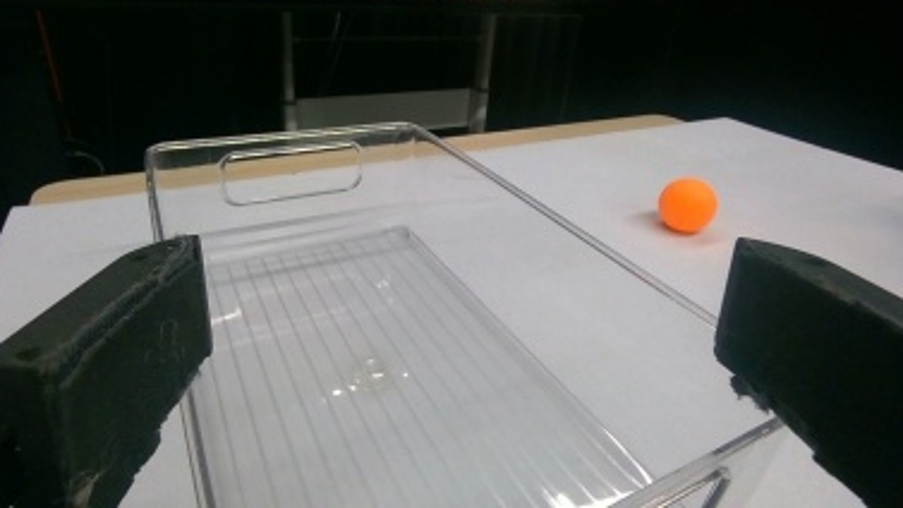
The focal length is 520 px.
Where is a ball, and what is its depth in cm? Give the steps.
Position in the image: (686, 207)
Endpoints: (688, 178), (688, 236)
Size in pixels = 236 - 178 = 58 px
Actual size ≈ 4.3 cm
Depth = focal length · actual size / size in pixels = 520 · 4.3 / 58 = 38.6 cm
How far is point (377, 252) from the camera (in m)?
0.34
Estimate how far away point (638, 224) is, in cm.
40.9
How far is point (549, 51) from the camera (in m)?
2.23
